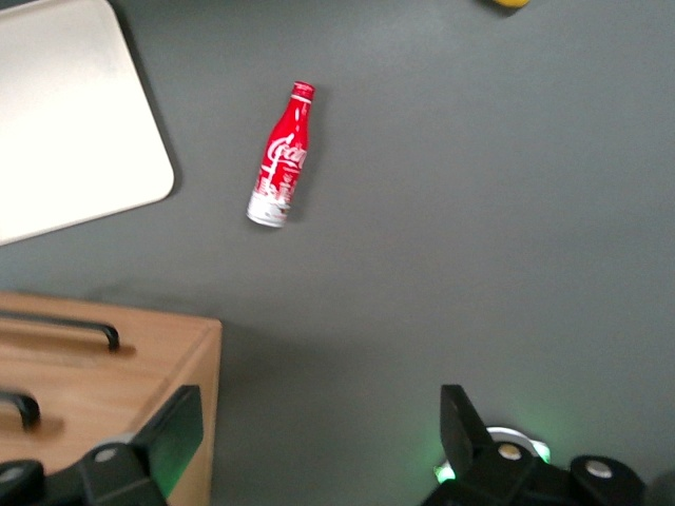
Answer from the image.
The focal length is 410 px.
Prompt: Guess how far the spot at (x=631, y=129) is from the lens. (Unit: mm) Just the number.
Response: 571

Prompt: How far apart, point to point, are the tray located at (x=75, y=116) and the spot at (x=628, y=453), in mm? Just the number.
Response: 1037

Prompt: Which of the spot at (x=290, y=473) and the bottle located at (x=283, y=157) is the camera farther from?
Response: spot at (x=290, y=473)

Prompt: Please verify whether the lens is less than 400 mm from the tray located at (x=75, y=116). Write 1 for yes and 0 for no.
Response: 0

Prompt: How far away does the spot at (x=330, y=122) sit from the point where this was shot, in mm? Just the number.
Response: 561

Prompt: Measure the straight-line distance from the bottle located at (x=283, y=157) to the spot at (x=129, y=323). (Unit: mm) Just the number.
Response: 321

